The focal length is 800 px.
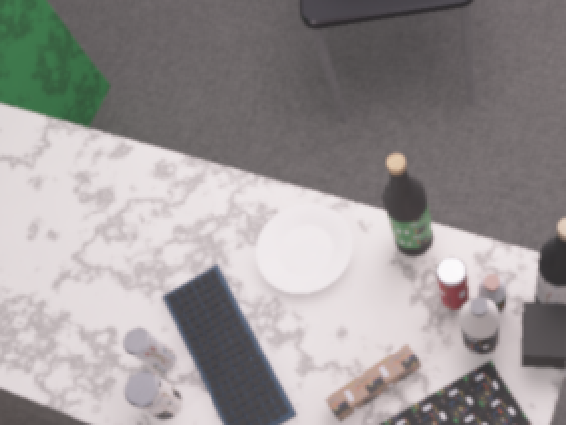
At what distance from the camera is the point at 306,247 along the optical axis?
1606 millimetres

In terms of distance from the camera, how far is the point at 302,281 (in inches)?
61.80

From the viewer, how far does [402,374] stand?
141.0 centimetres

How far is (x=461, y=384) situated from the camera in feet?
4.58

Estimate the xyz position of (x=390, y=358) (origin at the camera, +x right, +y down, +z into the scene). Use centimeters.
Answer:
(19.4, 26.5, 142.1)

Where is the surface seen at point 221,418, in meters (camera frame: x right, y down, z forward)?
(-0.115, 0.385, 1.480)

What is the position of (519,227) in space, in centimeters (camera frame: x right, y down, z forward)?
(64.8, 4.1, 215.7)

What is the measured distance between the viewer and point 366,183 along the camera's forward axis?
7.664 feet

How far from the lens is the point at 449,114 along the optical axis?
2.37m

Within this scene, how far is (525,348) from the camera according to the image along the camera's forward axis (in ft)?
4.38

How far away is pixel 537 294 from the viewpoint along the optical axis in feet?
4.59

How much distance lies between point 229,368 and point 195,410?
0.336 feet

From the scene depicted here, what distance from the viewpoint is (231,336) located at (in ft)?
5.07
